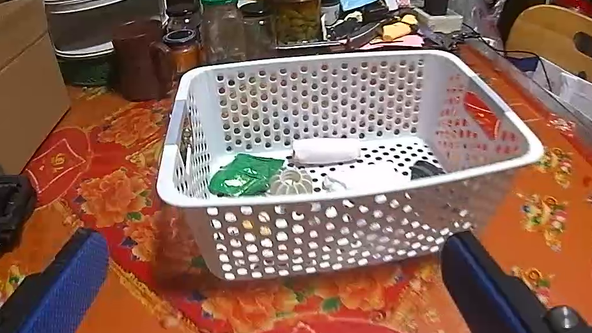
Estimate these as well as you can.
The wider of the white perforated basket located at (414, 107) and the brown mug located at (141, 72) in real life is the white perforated basket.
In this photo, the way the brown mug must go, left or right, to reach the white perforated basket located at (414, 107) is right.
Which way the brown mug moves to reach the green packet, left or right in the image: right.
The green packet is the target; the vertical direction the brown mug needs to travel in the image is down.
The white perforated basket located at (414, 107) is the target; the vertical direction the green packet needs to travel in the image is up.
